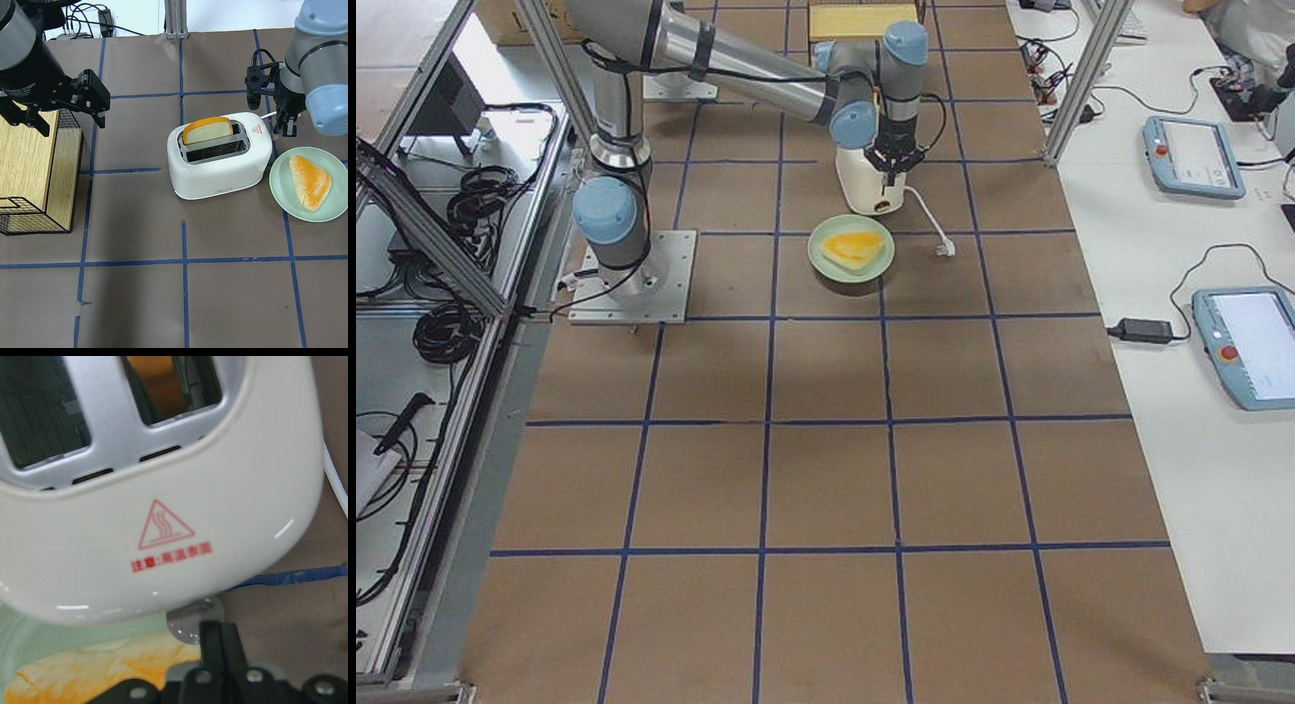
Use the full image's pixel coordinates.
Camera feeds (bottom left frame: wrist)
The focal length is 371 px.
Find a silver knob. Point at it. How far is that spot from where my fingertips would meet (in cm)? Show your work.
Where the fingertips would meet: at (217, 648), depth ~ 16.0 cm
Silver knob: at (189, 624), depth ~ 14.5 cm
Ahead = object depth - fingertip depth = 14.5 - 16.0 = -1.5 cm
Right of the fingertips ~ -1.2 cm
Down from the fingertips ~ -1.5 cm
Distance = sqrt(ahead**2 + right**2 + down**2) = sqrt((-1.5)**2 + (-1.2)**2 + (-1.5)**2) = 2.4 cm
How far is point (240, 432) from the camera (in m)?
0.110
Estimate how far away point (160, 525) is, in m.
0.113
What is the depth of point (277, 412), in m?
0.110
